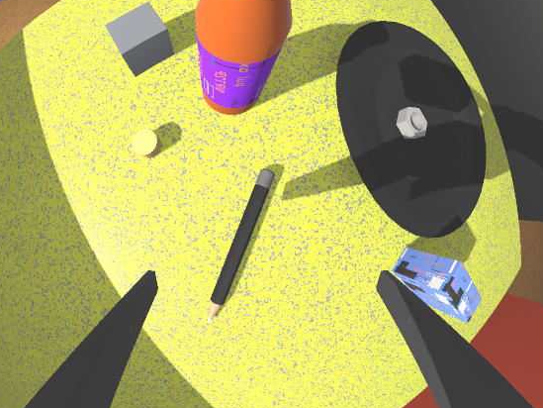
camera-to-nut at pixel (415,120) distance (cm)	19.6
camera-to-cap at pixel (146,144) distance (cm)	14.4
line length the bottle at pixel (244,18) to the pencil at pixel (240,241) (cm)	12.9
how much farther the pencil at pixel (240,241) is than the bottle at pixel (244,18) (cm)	9.1
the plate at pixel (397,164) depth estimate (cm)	19.7
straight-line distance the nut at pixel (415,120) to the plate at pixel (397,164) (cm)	4.9
